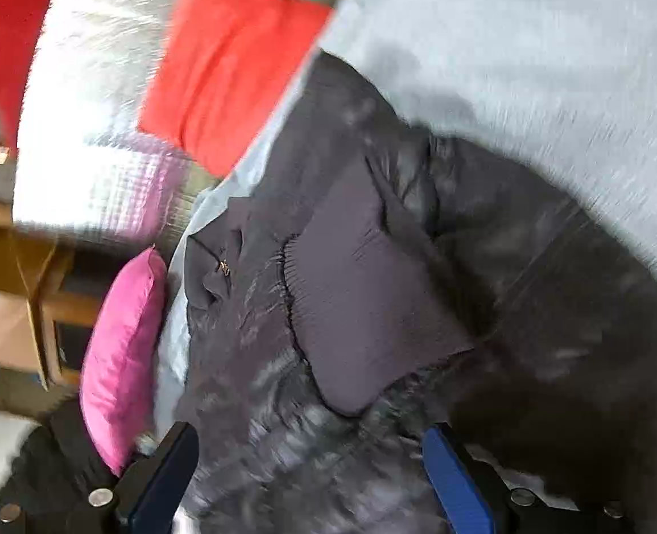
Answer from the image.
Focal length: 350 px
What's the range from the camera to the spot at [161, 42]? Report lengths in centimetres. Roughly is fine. 61
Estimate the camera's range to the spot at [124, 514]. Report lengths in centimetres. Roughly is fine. 5
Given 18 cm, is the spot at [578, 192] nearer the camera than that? yes
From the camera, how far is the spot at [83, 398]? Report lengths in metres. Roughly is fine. 0.51
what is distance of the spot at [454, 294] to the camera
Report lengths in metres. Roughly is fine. 0.12
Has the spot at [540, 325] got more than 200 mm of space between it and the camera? no
